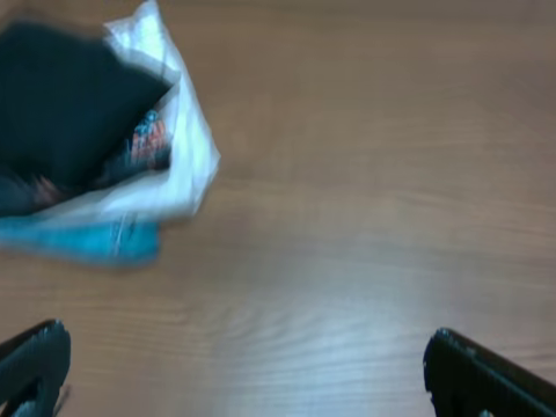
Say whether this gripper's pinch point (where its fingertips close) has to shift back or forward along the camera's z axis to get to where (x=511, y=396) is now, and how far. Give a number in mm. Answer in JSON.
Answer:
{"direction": "back", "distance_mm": 26}

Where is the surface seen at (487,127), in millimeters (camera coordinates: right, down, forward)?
(289, -112, 541)

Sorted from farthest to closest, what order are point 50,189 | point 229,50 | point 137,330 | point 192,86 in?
point 229,50 → point 192,86 → point 137,330 → point 50,189

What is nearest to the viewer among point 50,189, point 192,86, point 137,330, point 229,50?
point 50,189

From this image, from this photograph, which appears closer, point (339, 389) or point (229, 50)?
point (339, 389)

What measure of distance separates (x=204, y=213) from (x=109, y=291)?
5.36 inches

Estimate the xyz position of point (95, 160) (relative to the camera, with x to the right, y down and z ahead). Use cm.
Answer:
(-17.3, -4.5, 34.3)

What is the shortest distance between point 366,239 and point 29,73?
40.1cm

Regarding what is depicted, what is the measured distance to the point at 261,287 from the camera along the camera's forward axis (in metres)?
0.40

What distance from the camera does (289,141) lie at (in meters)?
0.51

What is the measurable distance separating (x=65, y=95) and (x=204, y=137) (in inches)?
6.56

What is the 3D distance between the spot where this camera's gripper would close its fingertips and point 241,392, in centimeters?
29.1

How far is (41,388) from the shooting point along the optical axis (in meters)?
0.08

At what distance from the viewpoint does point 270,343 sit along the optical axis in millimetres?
374

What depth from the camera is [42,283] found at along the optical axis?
39.0cm

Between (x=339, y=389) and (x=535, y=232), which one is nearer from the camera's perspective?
(x=339, y=389)

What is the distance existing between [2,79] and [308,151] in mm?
354

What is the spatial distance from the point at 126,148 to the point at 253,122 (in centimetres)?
20.4

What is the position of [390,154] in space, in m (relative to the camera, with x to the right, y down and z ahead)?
(0.147, -0.071, 0.507)

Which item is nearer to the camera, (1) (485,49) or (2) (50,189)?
(2) (50,189)

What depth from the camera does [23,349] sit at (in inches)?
2.87

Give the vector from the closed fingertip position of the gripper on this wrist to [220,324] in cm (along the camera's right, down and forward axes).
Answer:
(-5.1, 8.5, 28.6)

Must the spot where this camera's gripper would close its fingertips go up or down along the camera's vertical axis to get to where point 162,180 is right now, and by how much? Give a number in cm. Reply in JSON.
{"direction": "up", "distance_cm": 6.5}

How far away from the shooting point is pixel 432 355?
0.10m

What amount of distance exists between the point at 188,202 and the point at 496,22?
620 millimetres

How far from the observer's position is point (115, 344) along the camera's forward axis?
0.36 metres

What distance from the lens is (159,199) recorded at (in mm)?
406
